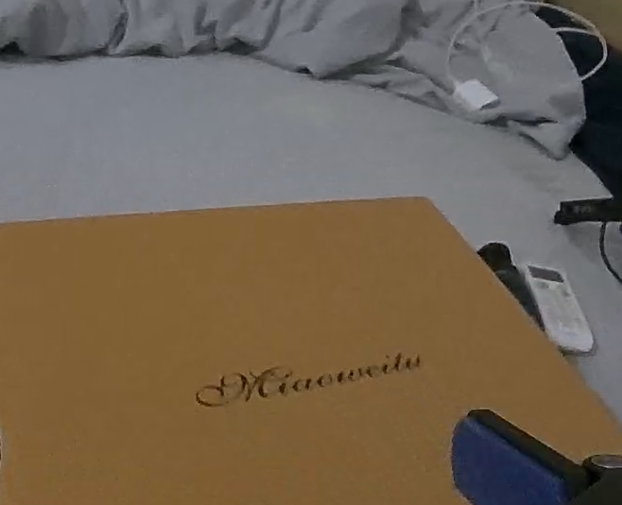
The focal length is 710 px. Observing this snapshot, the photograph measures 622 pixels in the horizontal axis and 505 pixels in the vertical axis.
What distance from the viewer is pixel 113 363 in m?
0.281

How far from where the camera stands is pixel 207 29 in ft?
3.274

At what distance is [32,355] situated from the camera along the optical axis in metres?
0.271

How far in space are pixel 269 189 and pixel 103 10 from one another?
0.430 metres

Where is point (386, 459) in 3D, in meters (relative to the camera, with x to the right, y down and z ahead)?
(0.031, 0.083, 0.277)

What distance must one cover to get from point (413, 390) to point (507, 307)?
0.102 metres

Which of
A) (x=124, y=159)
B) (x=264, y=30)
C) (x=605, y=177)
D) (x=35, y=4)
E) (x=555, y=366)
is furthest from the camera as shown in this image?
(x=264, y=30)

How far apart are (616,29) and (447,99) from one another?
499mm

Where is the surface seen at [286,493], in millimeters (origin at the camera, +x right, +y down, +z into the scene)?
(-8, 89, 252)

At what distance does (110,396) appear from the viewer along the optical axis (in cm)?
26.7

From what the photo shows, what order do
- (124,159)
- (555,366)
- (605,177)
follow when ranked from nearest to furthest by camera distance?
(555,366)
(124,159)
(605,177)

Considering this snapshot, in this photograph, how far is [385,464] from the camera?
0.901ft

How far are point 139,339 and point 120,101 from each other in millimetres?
565

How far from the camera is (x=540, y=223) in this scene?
0.751 metres

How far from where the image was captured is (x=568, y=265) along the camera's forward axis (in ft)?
2.216

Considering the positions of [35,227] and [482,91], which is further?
[482,91]

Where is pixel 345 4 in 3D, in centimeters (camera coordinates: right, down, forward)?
(5.7, -36.9, 101.0)

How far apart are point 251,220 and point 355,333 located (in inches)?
3.69

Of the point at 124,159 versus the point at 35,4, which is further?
the point at 35,4

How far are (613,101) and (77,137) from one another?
30.79 inches

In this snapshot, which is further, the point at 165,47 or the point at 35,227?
the point at 165,47

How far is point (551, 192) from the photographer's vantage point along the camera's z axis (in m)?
0.840

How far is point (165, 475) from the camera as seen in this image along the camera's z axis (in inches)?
9.64
